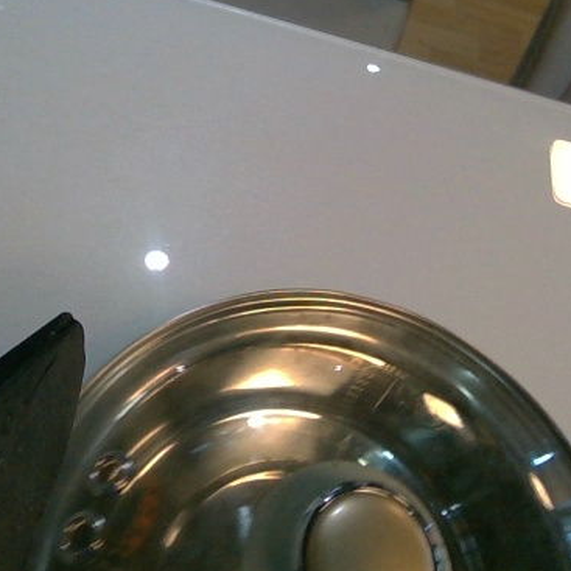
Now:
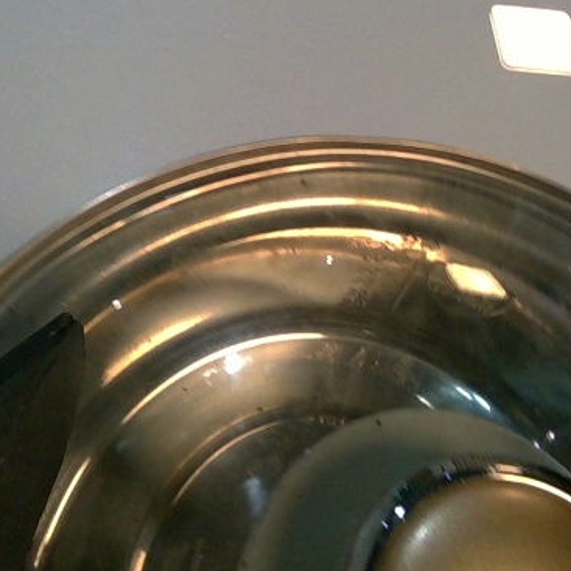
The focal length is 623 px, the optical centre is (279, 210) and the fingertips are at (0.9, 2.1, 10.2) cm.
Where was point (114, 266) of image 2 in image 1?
[196, 348]
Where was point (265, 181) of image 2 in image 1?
[304, 311]
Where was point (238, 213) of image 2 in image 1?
[283, 328]
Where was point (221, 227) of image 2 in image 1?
[270, 334]
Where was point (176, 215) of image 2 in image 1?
[244, 322]
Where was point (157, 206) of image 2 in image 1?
[235, 315]
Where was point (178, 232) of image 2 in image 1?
[243, 332]
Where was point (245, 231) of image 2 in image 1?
[284, 339]
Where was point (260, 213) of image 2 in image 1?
[296, 330]
